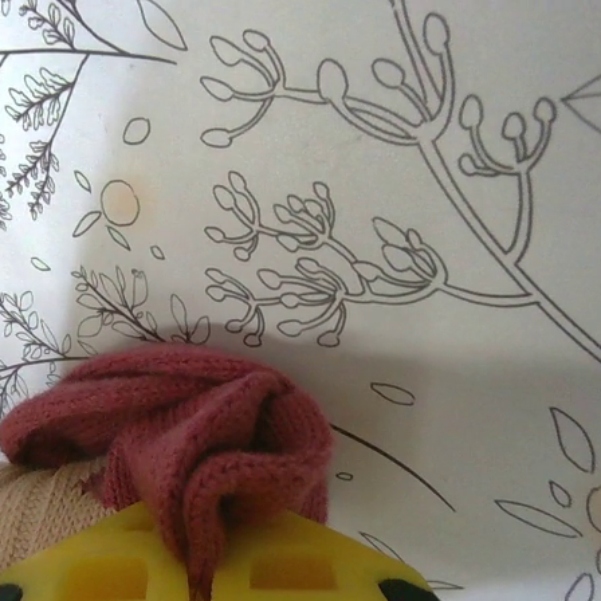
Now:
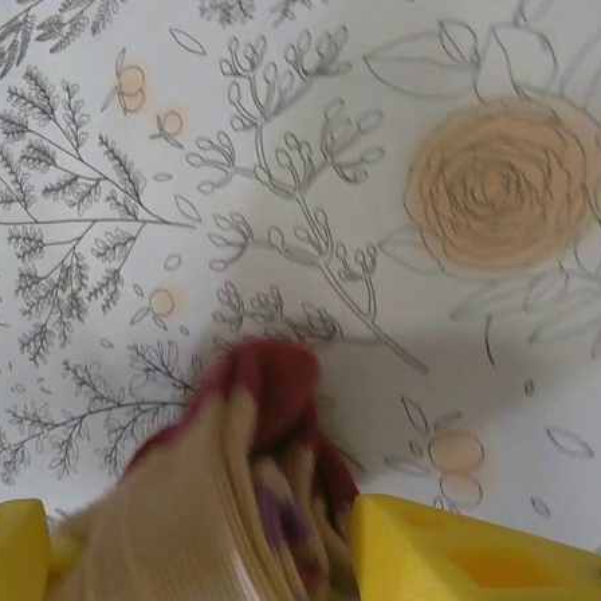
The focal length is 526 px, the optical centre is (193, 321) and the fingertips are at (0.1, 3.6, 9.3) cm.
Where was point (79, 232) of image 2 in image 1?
out of view
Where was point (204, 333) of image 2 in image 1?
[190, 259]
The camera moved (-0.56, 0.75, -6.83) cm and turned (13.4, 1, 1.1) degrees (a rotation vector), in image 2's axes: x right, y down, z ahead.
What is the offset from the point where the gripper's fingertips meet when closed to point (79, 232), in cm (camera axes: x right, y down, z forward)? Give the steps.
Match in image 1: out of view, so can't triangulate
Depth by eye ≈ 18.1 cm
Right of the camera = (x − centre x) × depth / focal length = (79 − 193) × 18.1 / 526 = -3.9 cm
Down from the camera = (y − centre y) × depth / focal length = (232 − 321) × 18.1 / 526 = -3.1 cm
Offset = (right, down, depth) − fingertips = (-3.9, -3.1, 18.1) − (0.1, 3.6, 9.3) = (-4.0, -6.7, 8.8) cm
Between the fingers? no
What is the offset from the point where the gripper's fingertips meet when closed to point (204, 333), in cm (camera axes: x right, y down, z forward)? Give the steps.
Match in image 1: (190, 259)
Lens distortion: small
With the camera's turn undone = (190, 259) rotated by (-13.4, -1, -1.1) degrees = (181, 383)
Shift in y = 383 − 333 = 50 px
Pixels from centre = 383 − 321 = 62 px
Depth = (focal length × move down − pixels from centre × move ahead) / shift = (526 × 0.75 − 62 × (-6.83)) / 50 = (394.5 − (-423.46)) / 50 = 817.96 / 50 = 16.4 cm
Right of the camera = (x − centre x) × depth / focal length = (204 − 193) × 16.4 / 526 = 0.3 cm
Down from the camera = (y − centre y) × depth / focal length = (333 − 321) × 16.4 / 526 = 0.4 cm
Offset = (right, down, depth) − fingertips = (0.3, 0.4, 16.4) − (0.1, 3.6, 9.3) = (0.2, -3.2, 7.1) cm
Between the fingers? no
